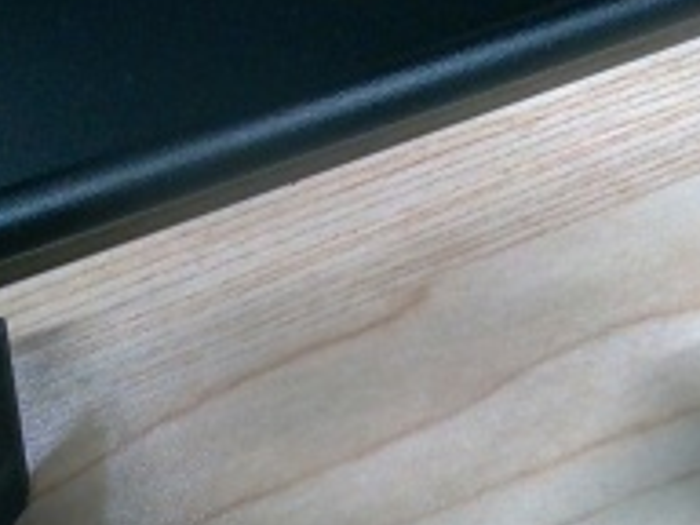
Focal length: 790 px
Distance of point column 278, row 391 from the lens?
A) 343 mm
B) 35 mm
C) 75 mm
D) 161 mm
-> D
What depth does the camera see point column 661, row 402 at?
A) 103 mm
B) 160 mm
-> B
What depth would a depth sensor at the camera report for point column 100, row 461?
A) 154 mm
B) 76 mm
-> A
